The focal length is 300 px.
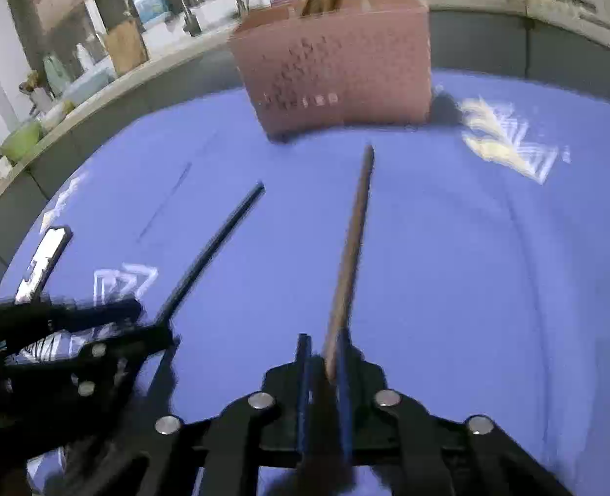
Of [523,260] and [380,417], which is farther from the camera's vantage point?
[523,260]

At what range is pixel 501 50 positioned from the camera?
1.873ft

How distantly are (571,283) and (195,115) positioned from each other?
0.46 metres

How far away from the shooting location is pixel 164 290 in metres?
0.18

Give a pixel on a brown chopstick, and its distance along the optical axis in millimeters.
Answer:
(353, 243), 157 millimeters

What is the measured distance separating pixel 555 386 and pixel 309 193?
179mm

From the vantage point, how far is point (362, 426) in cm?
6.7

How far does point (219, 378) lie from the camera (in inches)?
5.17

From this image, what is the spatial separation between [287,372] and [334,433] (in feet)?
0.13

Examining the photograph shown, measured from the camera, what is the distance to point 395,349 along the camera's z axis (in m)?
0.12

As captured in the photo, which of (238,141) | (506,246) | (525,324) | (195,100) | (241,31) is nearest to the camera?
(525,324)

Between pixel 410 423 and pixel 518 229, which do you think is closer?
pixel 410 423

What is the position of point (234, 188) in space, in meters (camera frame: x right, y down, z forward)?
(-0.055, -0.046, 0.226)

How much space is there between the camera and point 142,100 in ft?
2.36

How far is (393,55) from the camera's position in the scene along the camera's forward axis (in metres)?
0.19

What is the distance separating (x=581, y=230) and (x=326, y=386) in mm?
171

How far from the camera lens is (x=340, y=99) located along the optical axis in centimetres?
22.7

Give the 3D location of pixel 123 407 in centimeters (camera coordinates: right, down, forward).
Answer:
(-10.6, 8.9, 13.2)
